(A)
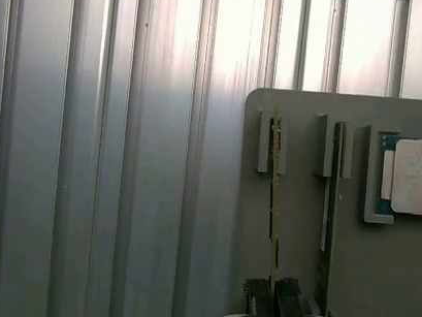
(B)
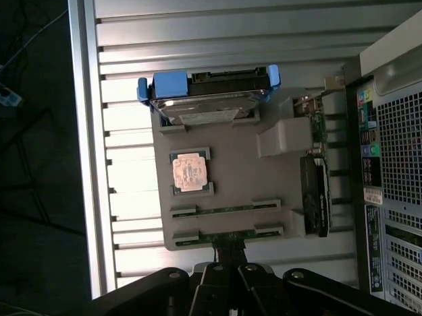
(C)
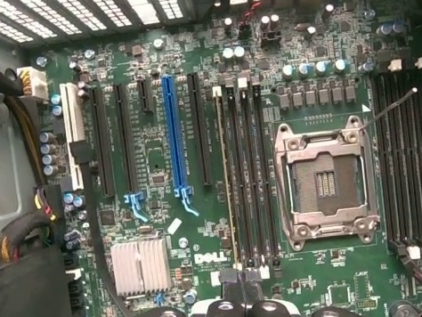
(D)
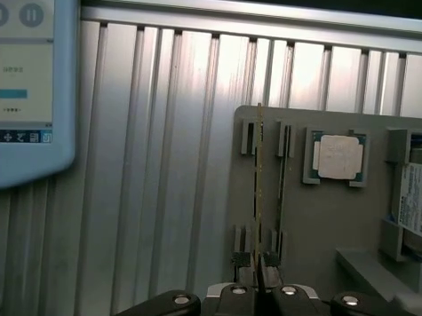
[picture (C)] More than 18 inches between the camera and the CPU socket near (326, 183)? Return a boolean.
False
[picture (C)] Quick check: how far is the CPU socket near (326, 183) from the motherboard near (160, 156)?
Approximately 5.3 inches.
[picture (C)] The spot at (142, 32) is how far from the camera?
I'd say 11.5 inches.
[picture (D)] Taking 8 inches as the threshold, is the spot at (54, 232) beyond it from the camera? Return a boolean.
True
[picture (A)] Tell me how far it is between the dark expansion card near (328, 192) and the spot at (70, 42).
Looks like 7.2 inches.
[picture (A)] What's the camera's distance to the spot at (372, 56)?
Maybe 9.7 inches.
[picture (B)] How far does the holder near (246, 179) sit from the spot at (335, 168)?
Around 5.0 inches.
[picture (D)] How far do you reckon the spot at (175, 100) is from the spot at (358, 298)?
I'd say 11.7 inches.
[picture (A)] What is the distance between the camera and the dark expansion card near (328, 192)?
Close to 9.2 inches.
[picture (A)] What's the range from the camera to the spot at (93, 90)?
It's roughly 10.1 inches from the lens.
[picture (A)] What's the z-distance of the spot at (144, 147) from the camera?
10.1 inches.
